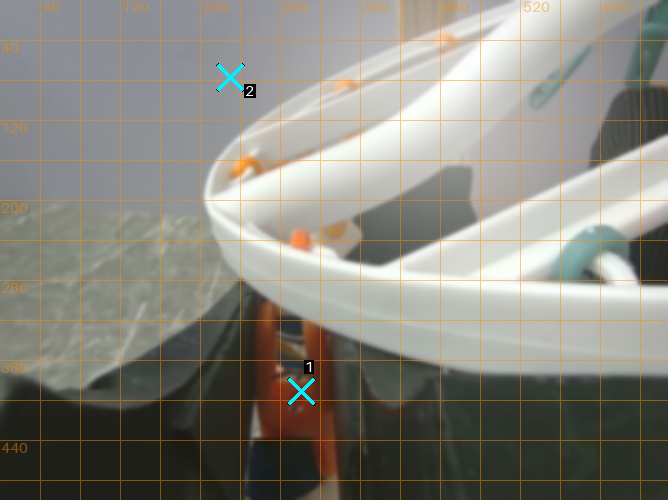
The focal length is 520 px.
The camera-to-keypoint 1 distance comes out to 13.3 cm.
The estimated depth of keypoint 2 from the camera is 62.0 cm.
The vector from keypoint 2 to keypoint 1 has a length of 56.0 cm.
